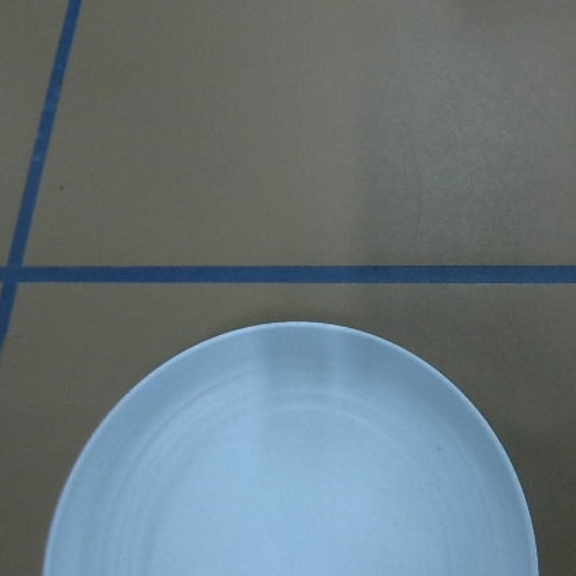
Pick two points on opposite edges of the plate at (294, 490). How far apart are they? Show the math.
Physical size: about 22.7 cm
Opposite edges: (64, 488), (520, 488)
Size in pixels = 520 - 64 = 456 px
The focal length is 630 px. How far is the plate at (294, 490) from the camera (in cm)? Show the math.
Depth = focal length * physical size / size in pixels = 630 * 22.7 / 456 = 31.4 cm
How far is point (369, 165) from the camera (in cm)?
37.5
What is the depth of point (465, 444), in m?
0.313
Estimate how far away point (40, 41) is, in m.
0.429
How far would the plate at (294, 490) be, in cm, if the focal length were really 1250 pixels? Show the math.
Depth = focal length * physical size / size in pixels = 1250 * 22.7 / 456 = 62.2 cm
